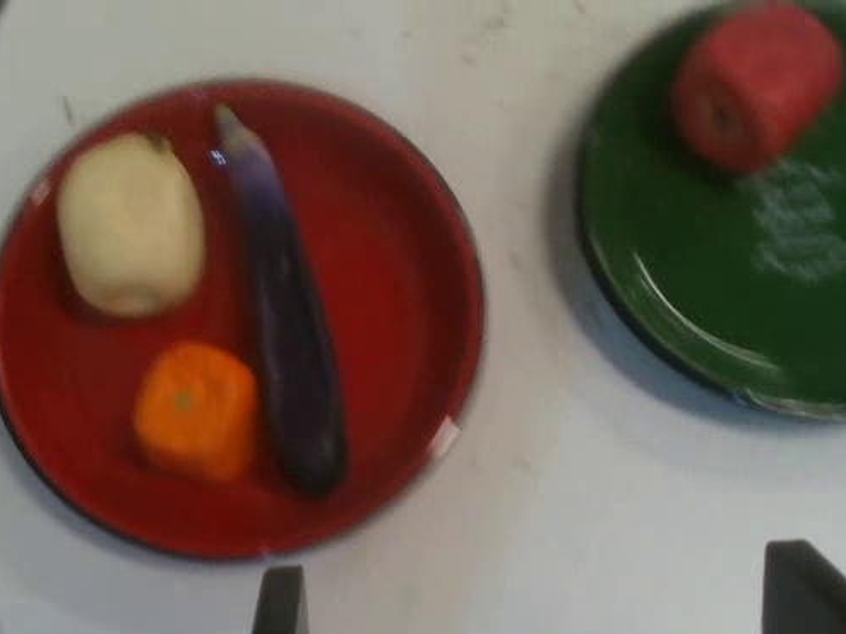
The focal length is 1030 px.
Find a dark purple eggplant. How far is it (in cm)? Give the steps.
Position in the image: (283, 343)
Endpoints: (252, 304), (317, 291)
Size in the image = √((317 − 252)² + (304 − 291)²) = 66 px
Physical size ≈ 3.3 cm
Distance = focal length × physical size ÷ size in the image = 1030 × 3.3 ÷ 66 = 51.5 cm
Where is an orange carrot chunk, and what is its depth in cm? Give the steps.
Position in the image: (197, 408)
Endpoints: (185, 477), (214, 347)
Size in the image = √((214 − 185)² + (477 − 347)²) = 133 px
Physical size ≈ 6.4 cm
Distance = focal length × physical size ÷ size in the image = 1030 × 6.4 ÷ 133 = 49.6 cm
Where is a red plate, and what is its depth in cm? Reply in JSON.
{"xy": [391, 257], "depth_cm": 53.7}
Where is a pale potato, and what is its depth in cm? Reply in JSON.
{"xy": [131, 227], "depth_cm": 48.4}
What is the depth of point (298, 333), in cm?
49.8
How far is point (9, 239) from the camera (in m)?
0.517
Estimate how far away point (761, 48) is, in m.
0.499
